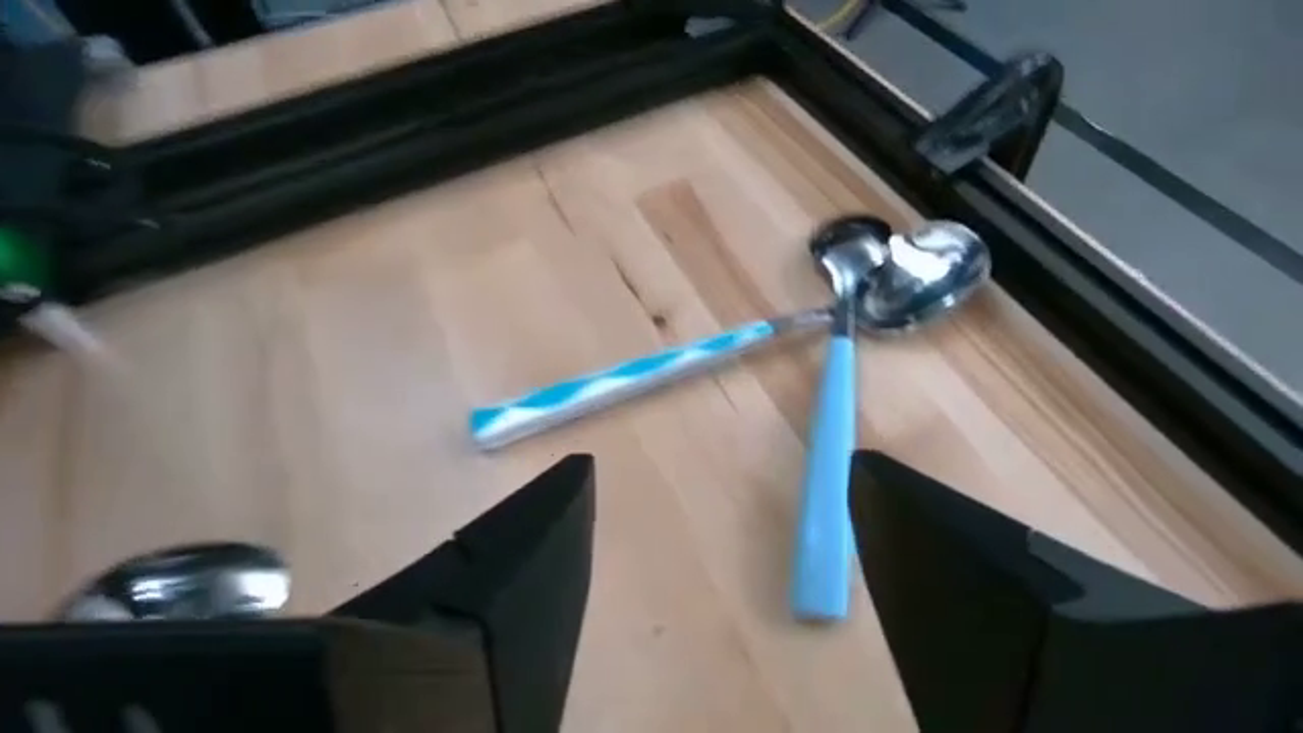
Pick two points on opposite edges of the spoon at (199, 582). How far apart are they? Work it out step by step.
Actual span ≈ 5.3 cm
Edges: (90, 582), (288, 582)
Apparent span = 288 − 90 = 198 px
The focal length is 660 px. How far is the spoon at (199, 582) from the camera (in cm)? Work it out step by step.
Depth = focal length × actual span ÷ apparent span = 660 × 5.3 ÷ 198 = 17.7 cm
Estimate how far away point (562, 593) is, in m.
0.082
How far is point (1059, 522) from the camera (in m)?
0.180
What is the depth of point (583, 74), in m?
0.300
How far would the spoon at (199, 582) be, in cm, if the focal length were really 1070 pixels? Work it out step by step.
Depth = focal length × actual span ÷ apparent span = 1070 × 5.3 ÷ 198 = 28.6 cm
